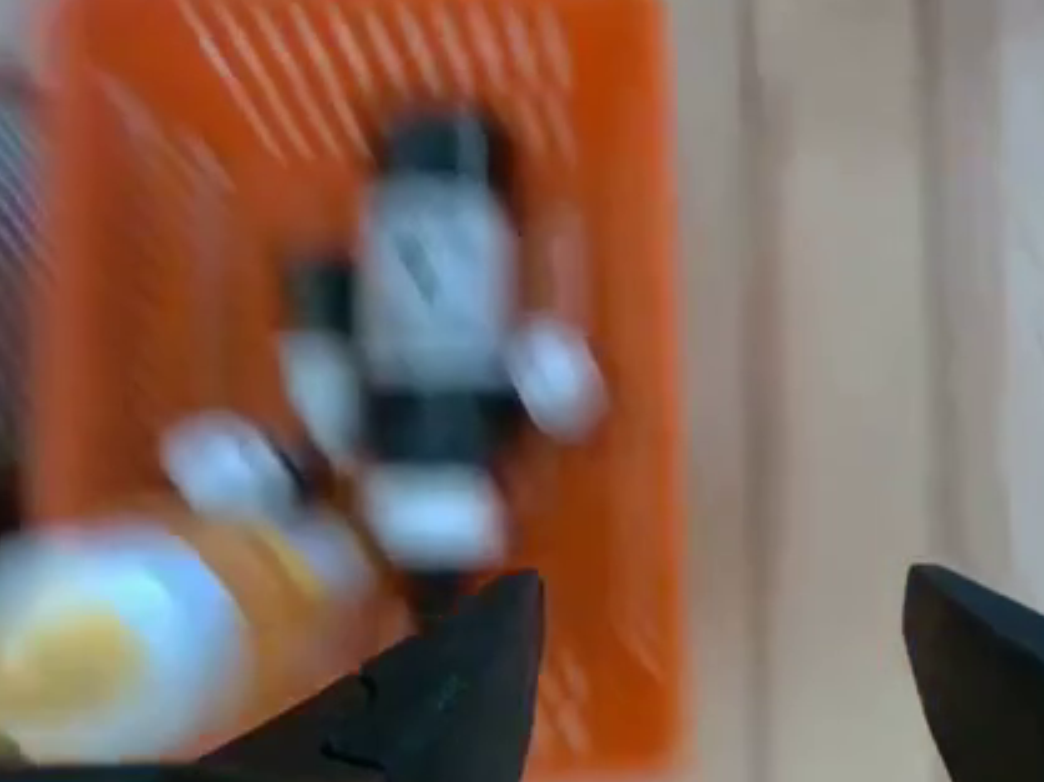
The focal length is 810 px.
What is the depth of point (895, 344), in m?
0.211
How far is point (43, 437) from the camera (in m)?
0.137
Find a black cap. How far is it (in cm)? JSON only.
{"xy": [452, 145], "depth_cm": 17.0}
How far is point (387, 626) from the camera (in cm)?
17.5
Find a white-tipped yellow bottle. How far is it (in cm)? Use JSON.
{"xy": [130, 628], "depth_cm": 10.0}
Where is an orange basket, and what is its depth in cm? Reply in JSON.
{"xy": [220, 95], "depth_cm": 17.0}
